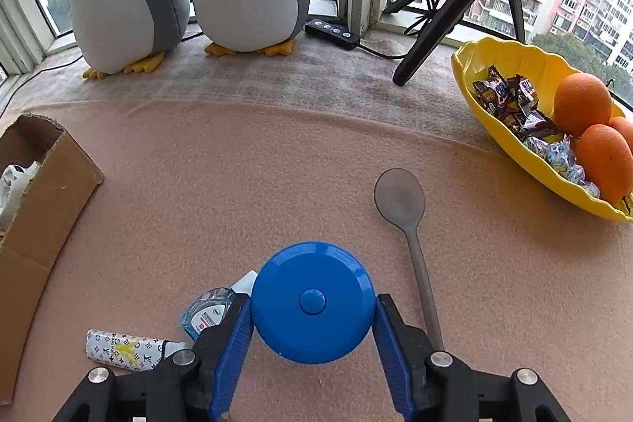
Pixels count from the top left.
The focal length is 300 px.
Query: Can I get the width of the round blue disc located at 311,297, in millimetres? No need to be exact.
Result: About 48 millimeters.
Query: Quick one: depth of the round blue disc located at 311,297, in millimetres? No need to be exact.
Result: Looks like 110 millimeters.
